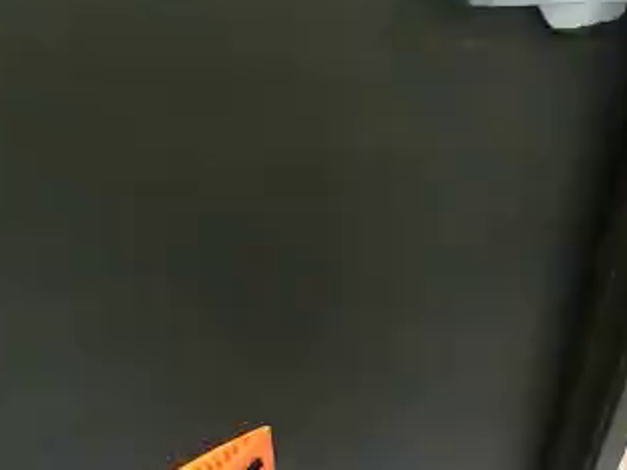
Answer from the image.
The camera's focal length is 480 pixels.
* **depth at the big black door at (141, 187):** 40 cm.
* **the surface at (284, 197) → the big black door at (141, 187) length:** 10 cm.
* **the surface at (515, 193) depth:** 41 cm.
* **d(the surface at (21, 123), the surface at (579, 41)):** 39 cm.
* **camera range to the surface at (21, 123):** 38 cm.
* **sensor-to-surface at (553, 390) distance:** 54 cm.
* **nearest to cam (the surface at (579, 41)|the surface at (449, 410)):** The surface at (579, 41).
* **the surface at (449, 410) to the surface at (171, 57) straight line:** 44 cm.
